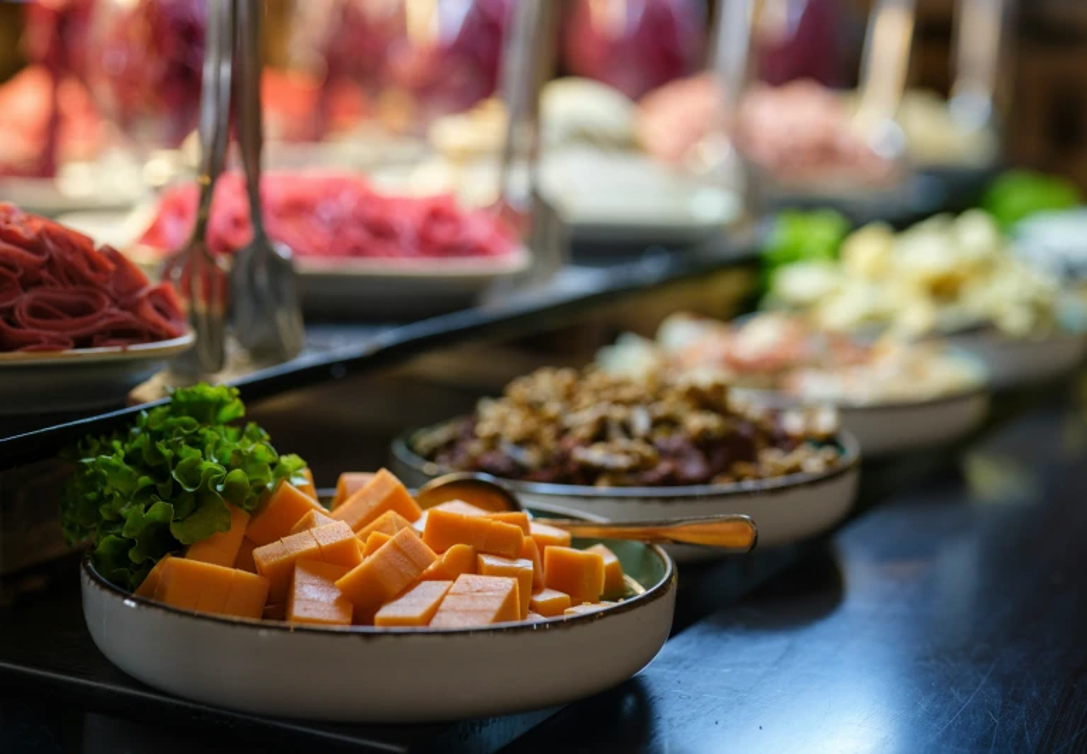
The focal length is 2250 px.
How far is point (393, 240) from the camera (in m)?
1.304
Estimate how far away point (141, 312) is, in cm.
96.6
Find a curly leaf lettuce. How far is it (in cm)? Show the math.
Pixel: (169, 481)
Edges: (67, 537), (262, 430)
Apparent size = sqrt((262 - 67)**2 + (537 - 430)**2) = 222 px
Actual size ~ 8.6 cm
Depth = focal length * actual size / apparent size = 2250 * 8.6 / 222 = 87.2 cm
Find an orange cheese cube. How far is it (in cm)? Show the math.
Pixel: (211, 588)
Edges: (159, 580), (267, 597)
Apparent size = sqrt((267 - 159)**2 + (597 - 580)**2) = 109 px
Actual size ~ 4.0 cm
Depth = focal length * actual size / apparent size = 2250 * 4.0 / 109 = 82.6 cm
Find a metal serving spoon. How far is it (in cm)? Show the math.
Pixel: (637, 532)
Edges: (421, 486), (756, 540)
Apparent size = sqrt((756 - 421)**2 + (540 - 486)**2) = 339 px
Actual size ~ 14.2 cm
Depth = focal length * actual size / apparent size = 2250 * 14.2 / 339 = 94.2 cm
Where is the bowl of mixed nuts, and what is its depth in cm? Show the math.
Pixel: (651, 452)
Edges: (404, 435), (855, 469)
Apparent size = sqrt((855 - 404)**2 + (469 - 435)**2) = 452 px
Actual size ~ 22.9 cm
Depth = focal length * actual size / apparent size = 2250 * 22.9 / 452 = 114.0 cm
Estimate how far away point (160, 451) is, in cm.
86.4
